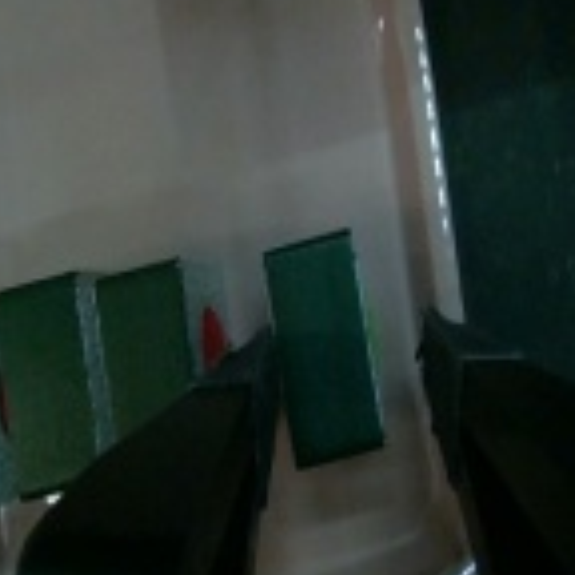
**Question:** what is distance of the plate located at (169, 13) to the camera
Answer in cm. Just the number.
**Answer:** 17.4

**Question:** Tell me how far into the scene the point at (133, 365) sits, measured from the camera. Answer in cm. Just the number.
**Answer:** 14.6

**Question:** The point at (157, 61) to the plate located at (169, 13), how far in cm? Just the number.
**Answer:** 1.1

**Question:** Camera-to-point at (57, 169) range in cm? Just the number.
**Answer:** 17.7

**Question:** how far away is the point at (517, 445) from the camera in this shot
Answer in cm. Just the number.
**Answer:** 9.3

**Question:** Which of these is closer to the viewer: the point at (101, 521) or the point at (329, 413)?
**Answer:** point at (101, 521)

